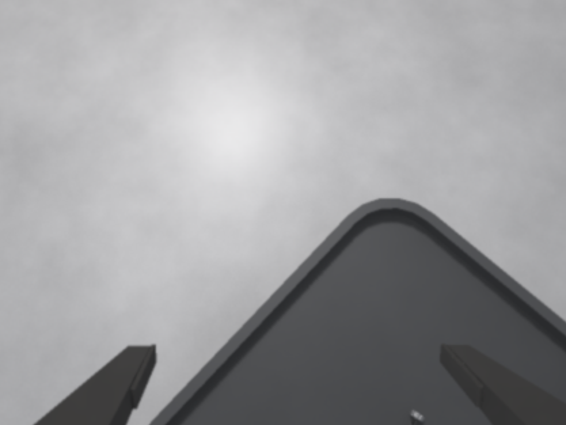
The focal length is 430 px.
What's the camera's distance to the tray at (375, 356), in cm? Round it.
about 24 cm
How far does the spot at (7, 234) lie from the point of view of this shot, in cm? Round it.
about 27 cm
I'd like the distance from the camera to the spot at (409, 399). Report lengths in cm. Round it.
about 24 cm
what depth is the spot at (254, 113) at
Report lengths in cm. Round it.
about 29 cm
Where along the depth axis is the spot at (204, 287), counting from the camera, in cm? Round it.
about 26 cm
What is the distance between the camera and the spot at (27, 53), in cm? Round it.
about 31 cm
What's the range from the camera to the spot at (340, 144), in cm? Round it.
about 29 cm
